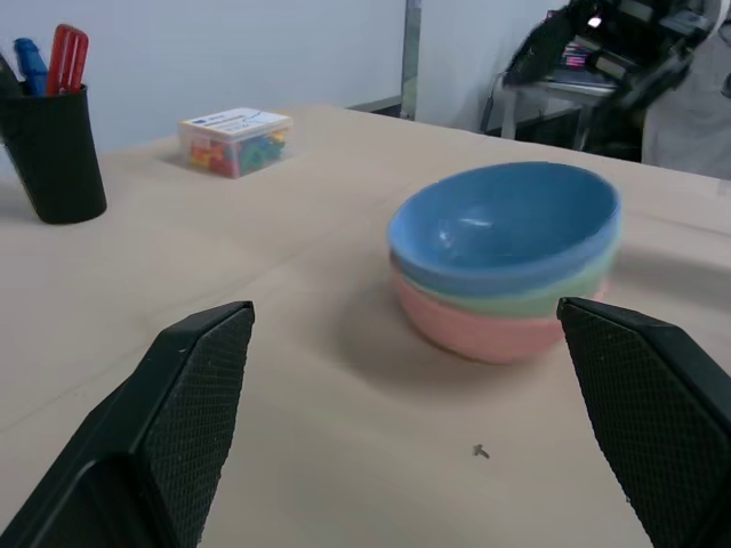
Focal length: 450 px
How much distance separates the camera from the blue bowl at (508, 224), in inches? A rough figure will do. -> 13 inches from the camera.
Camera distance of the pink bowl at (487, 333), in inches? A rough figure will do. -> Around 10 inches.
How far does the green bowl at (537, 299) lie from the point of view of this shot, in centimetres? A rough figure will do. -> Somewhere near 23 centimetres.
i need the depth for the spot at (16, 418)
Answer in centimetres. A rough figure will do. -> Approximately 24 centimetres.
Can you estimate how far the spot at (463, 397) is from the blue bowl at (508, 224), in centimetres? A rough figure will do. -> I get 14 centimetres.
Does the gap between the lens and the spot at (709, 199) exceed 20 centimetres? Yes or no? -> yes
